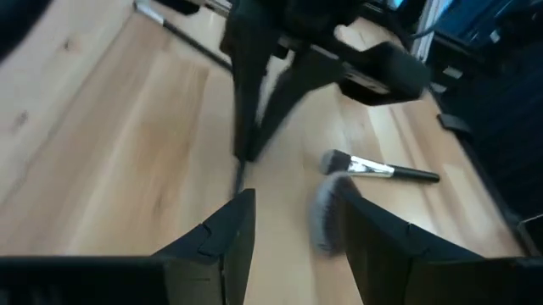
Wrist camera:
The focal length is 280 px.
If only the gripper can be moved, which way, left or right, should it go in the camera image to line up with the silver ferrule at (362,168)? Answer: right
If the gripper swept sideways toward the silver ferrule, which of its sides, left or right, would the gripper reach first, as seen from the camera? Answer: left
